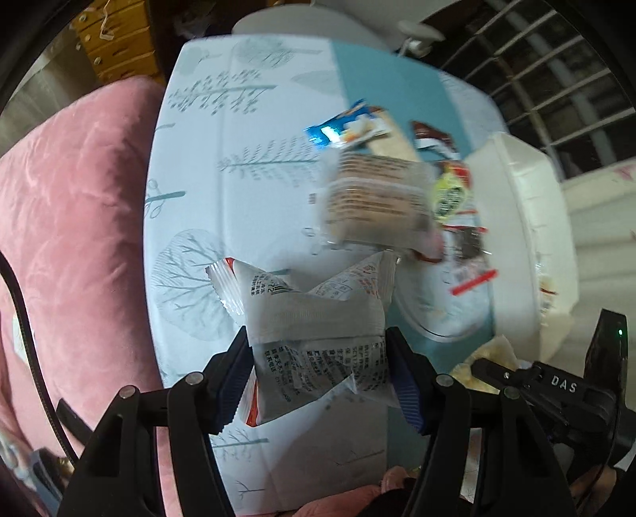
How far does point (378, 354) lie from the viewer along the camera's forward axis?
92 millimetres

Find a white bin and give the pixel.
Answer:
(529, 223)

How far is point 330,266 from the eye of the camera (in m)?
0.231

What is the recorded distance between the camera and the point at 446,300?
26.2 cm

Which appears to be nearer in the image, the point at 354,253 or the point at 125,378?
the point at 354,253

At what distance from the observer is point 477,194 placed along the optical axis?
27.5cm

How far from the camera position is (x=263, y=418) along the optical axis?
96mm

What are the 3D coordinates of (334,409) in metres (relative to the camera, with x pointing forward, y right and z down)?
(0.221, 0.018, 0.142)

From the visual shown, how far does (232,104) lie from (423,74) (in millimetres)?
342

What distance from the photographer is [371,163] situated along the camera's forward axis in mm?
196

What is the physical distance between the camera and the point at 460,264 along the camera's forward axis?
0.269 meters

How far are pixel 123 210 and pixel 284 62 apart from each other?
0.356m

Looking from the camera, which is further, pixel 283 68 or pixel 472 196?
pixel 472 196

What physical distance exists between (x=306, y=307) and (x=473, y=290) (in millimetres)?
277

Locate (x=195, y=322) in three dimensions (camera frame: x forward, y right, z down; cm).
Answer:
(19.7, -10.9, 4.7)

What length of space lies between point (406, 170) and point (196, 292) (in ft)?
0.709

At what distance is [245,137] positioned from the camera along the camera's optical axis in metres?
0.221

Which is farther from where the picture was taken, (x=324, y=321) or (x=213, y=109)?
(x=213, y=109)
